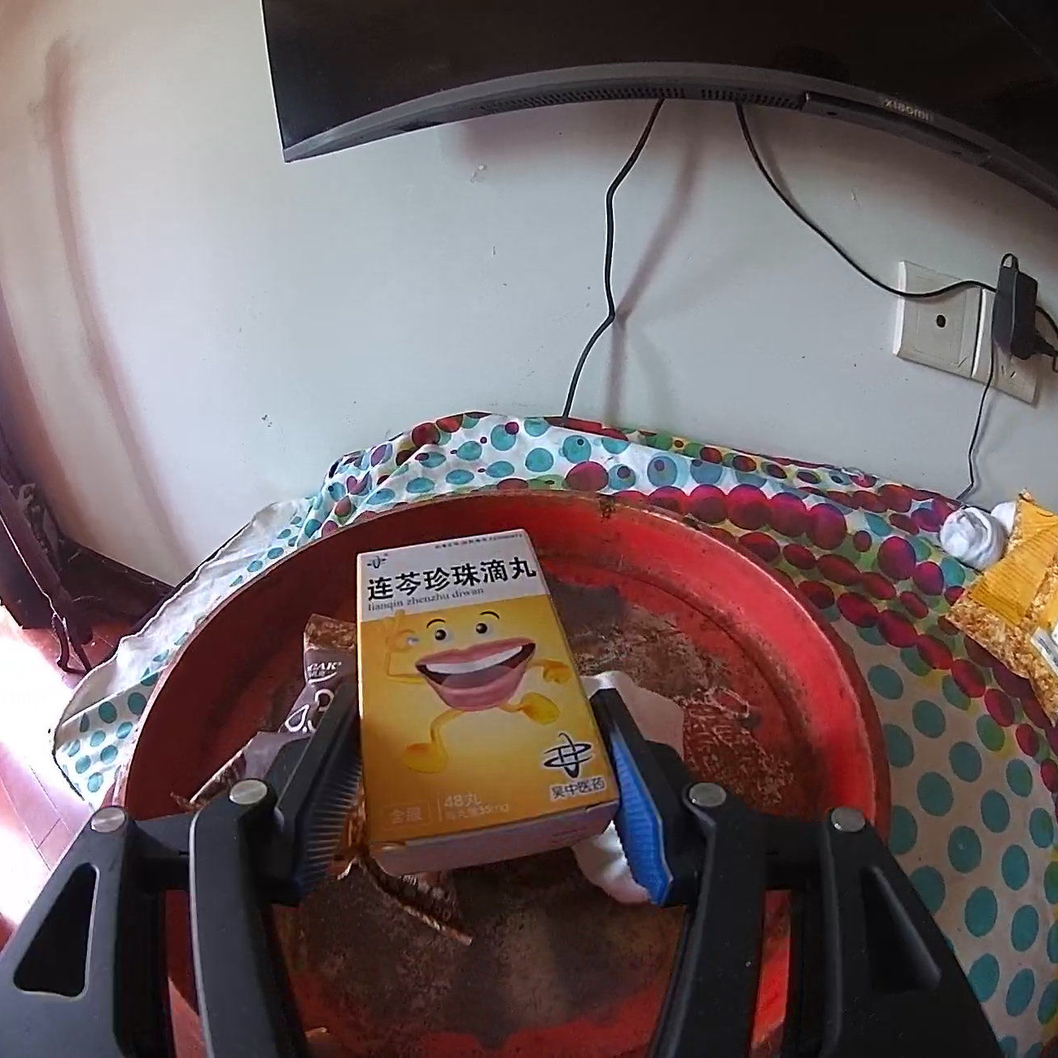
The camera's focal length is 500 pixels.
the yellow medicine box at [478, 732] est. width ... 4.9cm
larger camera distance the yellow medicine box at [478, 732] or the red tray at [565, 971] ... The red tray
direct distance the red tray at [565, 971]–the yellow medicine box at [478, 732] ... 11.5cm
